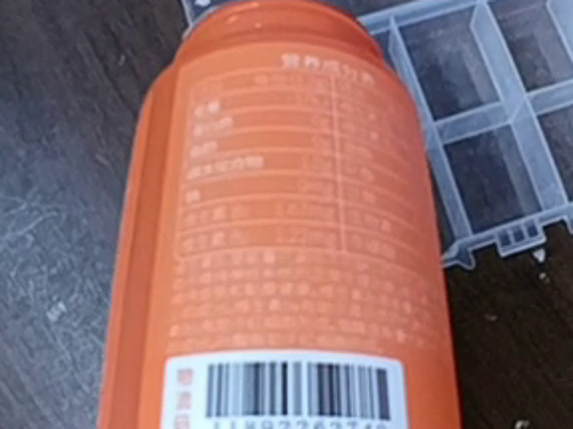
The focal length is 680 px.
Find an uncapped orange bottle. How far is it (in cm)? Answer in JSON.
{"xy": [286, 286], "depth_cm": 7.8}
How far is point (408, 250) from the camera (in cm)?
8.7
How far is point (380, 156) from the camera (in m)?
0.09
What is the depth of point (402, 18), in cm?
17.6
